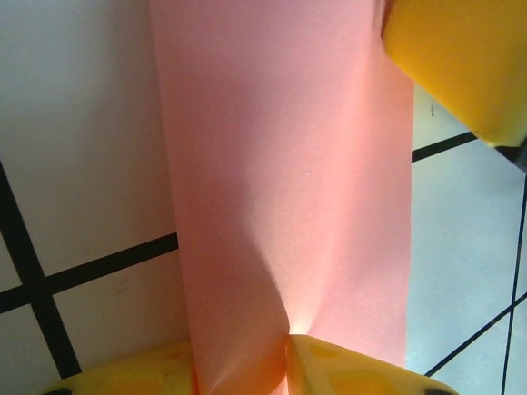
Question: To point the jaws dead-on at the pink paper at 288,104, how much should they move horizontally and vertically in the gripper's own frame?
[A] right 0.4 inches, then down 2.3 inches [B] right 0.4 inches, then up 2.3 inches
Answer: B

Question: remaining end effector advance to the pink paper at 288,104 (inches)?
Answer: 0.7 inches

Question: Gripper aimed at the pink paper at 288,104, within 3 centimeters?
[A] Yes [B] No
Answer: B

